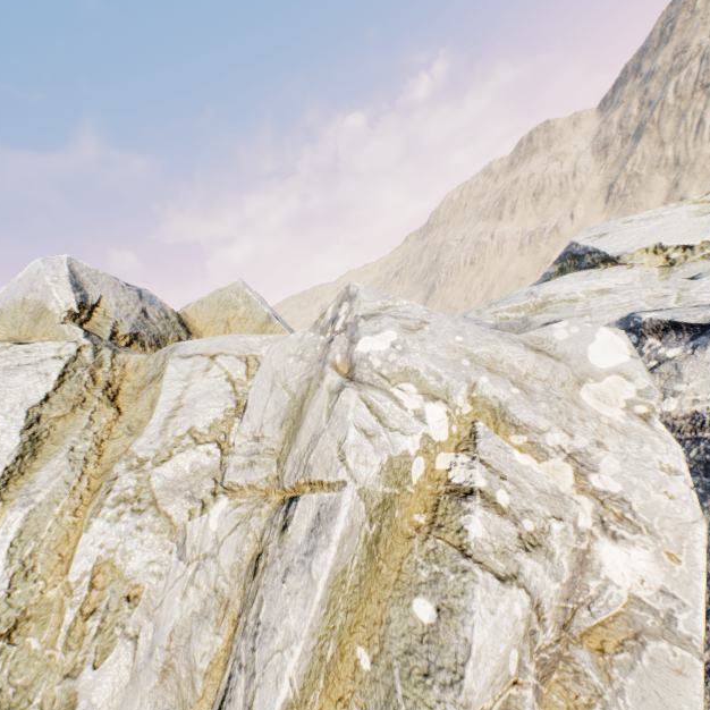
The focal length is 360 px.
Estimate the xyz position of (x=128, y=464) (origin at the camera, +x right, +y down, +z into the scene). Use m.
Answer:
(-4.95, 2.40, 7.95)

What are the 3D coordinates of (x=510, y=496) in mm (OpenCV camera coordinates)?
(1778, 1612, 4140)

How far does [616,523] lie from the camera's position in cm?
391

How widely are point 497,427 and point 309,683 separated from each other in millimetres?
3574

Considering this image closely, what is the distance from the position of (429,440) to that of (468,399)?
86cm

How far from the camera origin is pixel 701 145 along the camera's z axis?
43990 mm

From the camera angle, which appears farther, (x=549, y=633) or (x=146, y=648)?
(x=146, y=648)

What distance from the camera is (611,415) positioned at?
179 inches

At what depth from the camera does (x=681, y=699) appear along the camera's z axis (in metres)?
3.27

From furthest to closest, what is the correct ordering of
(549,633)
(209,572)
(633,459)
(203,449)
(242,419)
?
1. (203,449)
2. (242,419)
3. (209,572)
4. (633,459)
5. (549,633)

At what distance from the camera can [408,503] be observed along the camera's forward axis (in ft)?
15.6

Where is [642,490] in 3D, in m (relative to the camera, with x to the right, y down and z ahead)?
(3.07, 1.45, 3.88)

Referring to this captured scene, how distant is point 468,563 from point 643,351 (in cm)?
476

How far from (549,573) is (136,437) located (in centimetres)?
888

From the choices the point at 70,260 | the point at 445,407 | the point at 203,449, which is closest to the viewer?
the point at 445,407

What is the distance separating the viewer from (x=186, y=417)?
28.5ft

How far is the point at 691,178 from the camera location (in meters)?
42.5

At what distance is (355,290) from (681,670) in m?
6.52

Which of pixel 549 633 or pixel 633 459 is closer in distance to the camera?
pixel 549 633

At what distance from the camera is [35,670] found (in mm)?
6100

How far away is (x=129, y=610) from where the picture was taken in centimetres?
648

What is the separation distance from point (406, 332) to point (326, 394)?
1.70 meters
